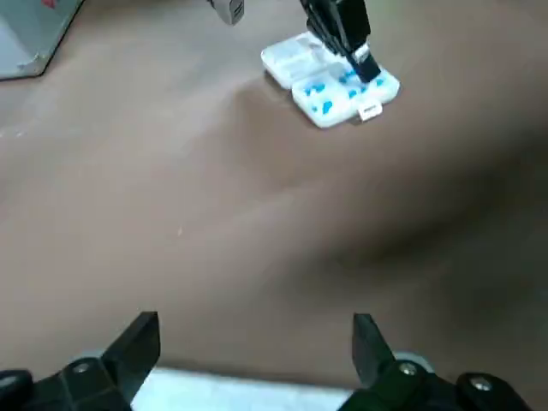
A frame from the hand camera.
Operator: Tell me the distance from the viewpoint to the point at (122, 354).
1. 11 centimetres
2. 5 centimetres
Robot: 1
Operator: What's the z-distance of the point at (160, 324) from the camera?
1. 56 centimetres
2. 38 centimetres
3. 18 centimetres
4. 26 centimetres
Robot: 4
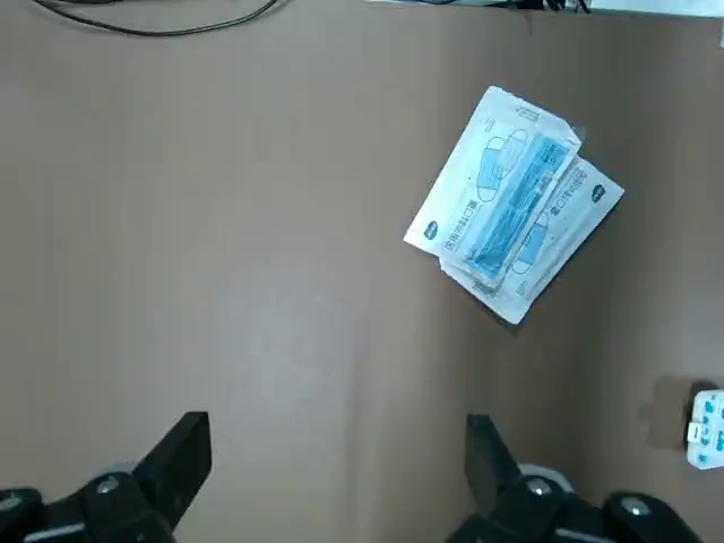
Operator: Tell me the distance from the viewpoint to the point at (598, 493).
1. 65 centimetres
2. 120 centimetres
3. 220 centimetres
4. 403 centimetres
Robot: 1
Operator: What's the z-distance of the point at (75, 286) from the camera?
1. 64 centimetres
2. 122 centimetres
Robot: 1
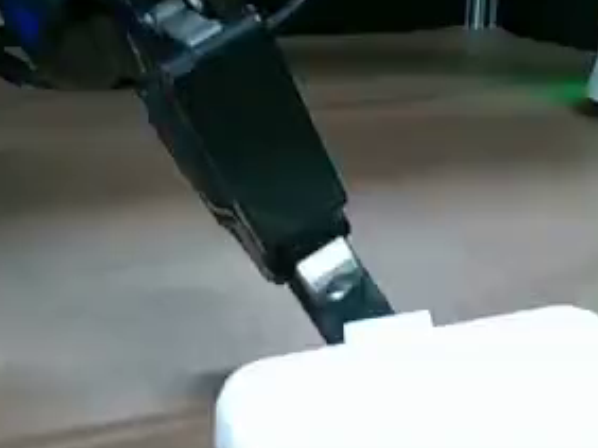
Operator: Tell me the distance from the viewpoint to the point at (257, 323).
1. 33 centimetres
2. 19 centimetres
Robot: 1
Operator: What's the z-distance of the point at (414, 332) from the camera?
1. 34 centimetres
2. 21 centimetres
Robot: 2
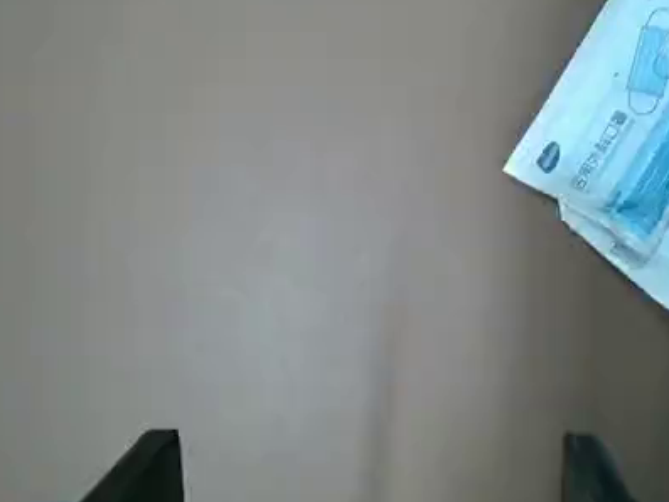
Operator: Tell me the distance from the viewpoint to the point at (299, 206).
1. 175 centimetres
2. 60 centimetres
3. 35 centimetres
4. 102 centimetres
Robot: 2
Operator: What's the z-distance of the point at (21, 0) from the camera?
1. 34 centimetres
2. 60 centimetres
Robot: 2
